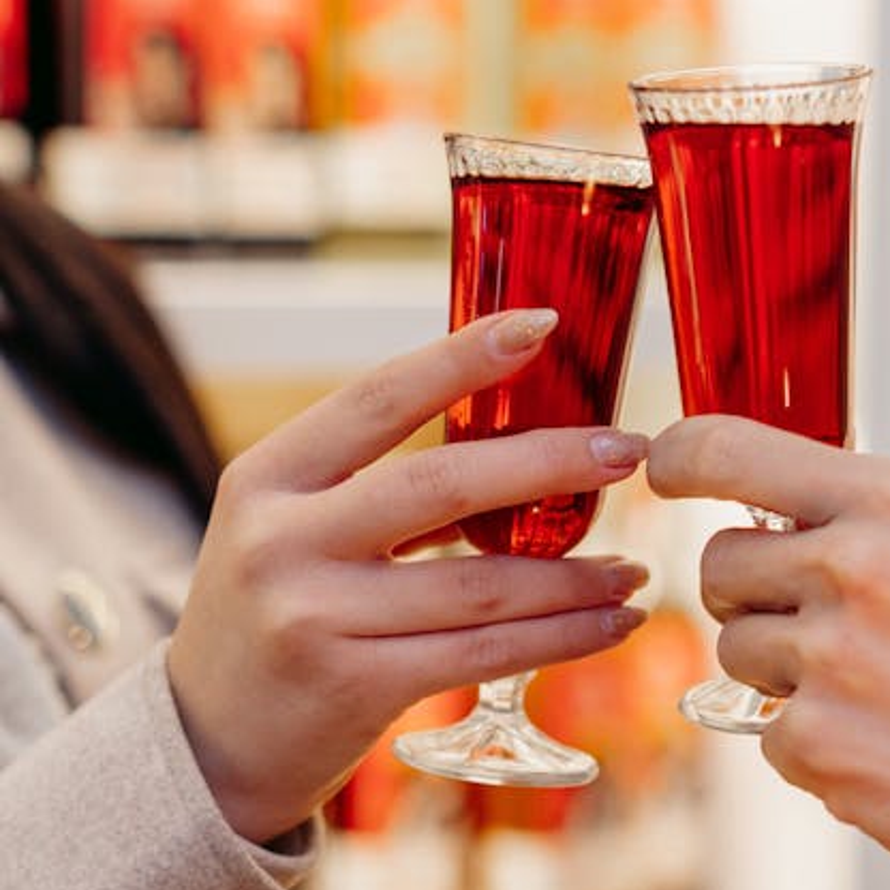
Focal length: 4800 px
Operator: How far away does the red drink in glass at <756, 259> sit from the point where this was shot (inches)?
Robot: 51.6 in
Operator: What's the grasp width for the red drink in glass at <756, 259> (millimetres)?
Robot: 50 mm
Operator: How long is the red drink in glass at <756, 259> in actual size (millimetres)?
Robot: 180 mm
